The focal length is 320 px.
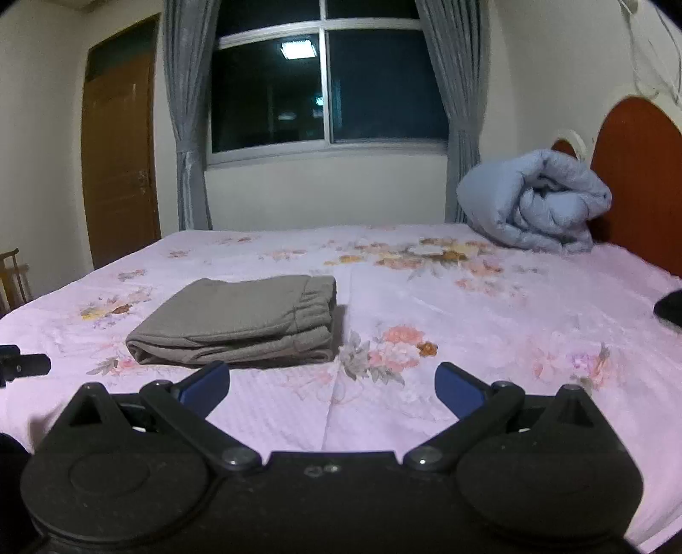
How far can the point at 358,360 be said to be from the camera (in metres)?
0.373

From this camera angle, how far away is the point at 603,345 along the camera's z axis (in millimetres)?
336

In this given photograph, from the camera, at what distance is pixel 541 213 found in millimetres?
811

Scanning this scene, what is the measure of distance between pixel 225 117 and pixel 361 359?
78.86 inches

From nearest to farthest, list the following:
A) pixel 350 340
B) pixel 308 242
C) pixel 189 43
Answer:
1. pixel 350 340
2. pixel 308 242
3. pixel 189 43

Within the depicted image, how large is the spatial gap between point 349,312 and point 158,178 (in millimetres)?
1971

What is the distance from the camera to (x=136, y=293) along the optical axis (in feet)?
2.204

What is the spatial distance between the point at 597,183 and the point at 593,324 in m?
0.650

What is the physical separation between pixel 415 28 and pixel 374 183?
1.131 meters

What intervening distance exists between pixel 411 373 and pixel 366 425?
0.310ft

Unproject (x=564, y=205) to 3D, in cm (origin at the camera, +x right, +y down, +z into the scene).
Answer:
(72.5, -27.5, 78.3)

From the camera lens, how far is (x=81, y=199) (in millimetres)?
1858

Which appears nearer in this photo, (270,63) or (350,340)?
(350,340)

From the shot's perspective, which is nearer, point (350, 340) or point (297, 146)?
point (350, 340)

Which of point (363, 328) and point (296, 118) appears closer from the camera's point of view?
point (363, 328)

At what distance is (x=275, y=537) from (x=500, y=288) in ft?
2.096

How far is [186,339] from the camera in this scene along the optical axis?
1.161ft

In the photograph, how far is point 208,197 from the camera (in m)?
1.862

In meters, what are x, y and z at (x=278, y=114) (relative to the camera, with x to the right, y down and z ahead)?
(-0.365, -1.120, 1.745)

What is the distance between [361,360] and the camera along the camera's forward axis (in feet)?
1.221

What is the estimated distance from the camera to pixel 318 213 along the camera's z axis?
1847 mm

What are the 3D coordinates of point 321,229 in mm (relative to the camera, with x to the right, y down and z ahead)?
(-60, -261, 1303)

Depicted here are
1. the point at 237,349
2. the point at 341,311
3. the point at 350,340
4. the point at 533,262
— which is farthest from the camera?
the point at 533,262
